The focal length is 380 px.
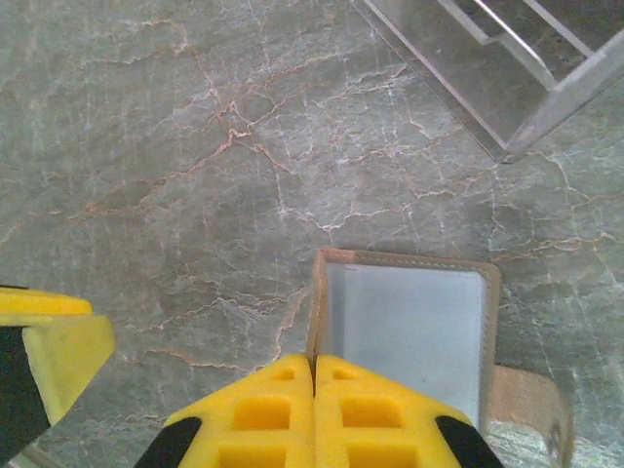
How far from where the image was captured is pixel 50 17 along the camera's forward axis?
10.99 inches

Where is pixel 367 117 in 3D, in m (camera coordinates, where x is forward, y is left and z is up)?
(0.174, -0.023, 0.052)

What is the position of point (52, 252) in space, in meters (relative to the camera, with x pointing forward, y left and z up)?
(0.277, 0.194, -0.016)

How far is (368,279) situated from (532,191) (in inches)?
2.84

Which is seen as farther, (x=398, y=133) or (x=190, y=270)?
(x=190, y=270)

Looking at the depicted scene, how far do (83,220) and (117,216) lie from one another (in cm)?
3.5

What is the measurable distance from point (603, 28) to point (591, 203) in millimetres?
62

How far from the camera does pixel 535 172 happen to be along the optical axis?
0.476ft

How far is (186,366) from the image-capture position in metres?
0.221

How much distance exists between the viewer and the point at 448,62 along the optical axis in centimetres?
15.8

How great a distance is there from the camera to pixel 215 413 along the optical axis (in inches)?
2.58

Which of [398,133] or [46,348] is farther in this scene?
[398,133]

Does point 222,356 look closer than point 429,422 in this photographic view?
No

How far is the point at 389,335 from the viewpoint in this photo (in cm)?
15.2

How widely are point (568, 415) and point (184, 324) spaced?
7.46 inches

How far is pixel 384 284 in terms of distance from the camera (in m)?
0.154

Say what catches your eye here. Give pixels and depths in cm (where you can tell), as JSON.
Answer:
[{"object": "clear slotted stand", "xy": [507, 68]}, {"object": "card holder", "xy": [405, 327], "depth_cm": 15.1}]

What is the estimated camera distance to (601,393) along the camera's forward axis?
0.447 ft
